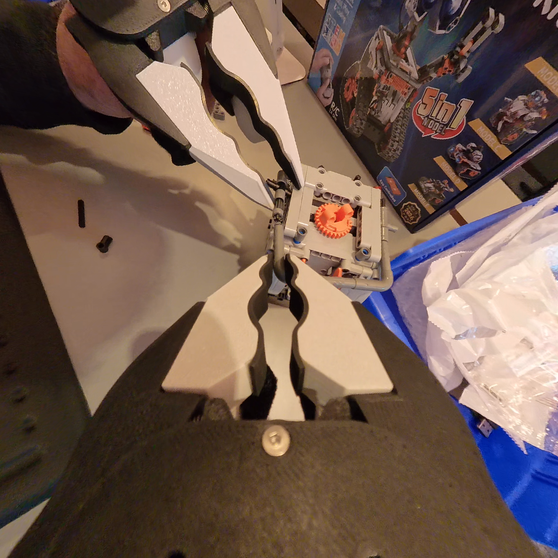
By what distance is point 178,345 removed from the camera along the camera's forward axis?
7.5 centimetres

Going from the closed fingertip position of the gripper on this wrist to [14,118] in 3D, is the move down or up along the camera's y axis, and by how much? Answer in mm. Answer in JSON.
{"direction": "up", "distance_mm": 128}

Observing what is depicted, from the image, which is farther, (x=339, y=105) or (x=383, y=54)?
(x=339, y=105)

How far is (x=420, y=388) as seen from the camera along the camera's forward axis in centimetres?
6.4

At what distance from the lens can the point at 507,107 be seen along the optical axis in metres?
0.20

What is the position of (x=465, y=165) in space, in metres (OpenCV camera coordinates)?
(0.194, -0.118, 0.243)

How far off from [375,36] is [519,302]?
0.33m

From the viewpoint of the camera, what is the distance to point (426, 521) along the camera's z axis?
0.130ft

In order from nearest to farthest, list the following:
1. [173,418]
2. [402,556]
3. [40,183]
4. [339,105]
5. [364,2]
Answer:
1. [402,556]
2. [173,418]
3. [40,183]
4. [364,2]
5. [339,105]

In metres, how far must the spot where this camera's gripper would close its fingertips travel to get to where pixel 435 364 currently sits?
0.20

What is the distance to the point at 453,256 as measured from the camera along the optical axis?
0.654ft

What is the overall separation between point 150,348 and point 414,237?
1.163 feet

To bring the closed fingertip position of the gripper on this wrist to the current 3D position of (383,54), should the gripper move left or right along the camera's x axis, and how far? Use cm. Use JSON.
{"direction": "right", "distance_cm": 12.2}

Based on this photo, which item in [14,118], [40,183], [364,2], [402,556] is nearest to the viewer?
[402,556]

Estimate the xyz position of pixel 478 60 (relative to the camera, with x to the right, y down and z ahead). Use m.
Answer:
(0.175, -0.192, 0.206)

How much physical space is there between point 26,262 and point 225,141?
0.21 meters

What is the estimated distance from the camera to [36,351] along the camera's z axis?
0.18 metres

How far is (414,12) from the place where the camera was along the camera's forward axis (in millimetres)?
233

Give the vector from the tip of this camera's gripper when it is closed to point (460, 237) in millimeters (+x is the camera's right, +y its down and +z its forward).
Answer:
(172, -24, 70)

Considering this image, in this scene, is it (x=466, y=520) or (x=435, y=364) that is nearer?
(x=466, y=520)

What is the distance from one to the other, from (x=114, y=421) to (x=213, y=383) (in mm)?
23

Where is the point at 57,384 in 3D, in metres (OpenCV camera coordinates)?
(-0.166, 0.079, 0.175)

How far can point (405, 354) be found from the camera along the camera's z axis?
73 mm

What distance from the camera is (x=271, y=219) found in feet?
0.92

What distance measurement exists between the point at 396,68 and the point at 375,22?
5.8 centimetres

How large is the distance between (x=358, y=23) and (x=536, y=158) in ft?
4.04
